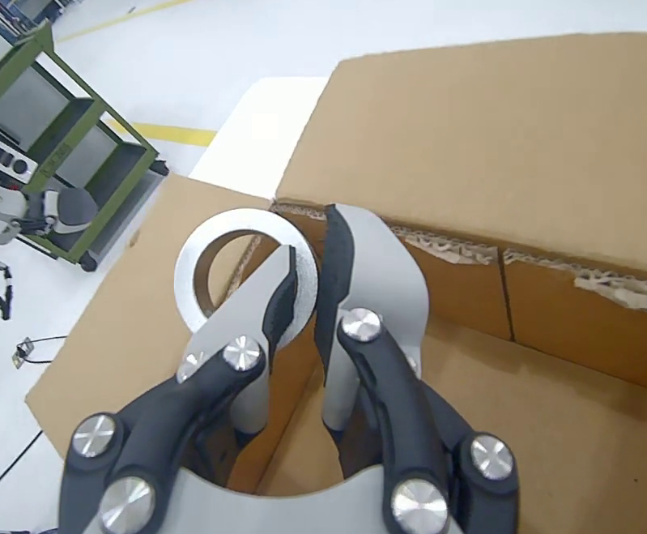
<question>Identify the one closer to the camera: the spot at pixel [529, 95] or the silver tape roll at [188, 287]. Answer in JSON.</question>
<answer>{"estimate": "silver tape roll at [188, 287]"}</answer>
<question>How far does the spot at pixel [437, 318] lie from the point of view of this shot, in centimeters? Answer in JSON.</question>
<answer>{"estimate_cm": 34.4}</answer>
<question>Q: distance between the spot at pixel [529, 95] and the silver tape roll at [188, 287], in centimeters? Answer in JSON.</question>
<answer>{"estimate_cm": 19.1}</answer>
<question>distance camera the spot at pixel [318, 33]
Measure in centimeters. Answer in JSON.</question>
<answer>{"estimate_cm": 185.9}</answer>
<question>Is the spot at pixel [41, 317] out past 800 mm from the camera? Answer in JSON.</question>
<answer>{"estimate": true}</answer>
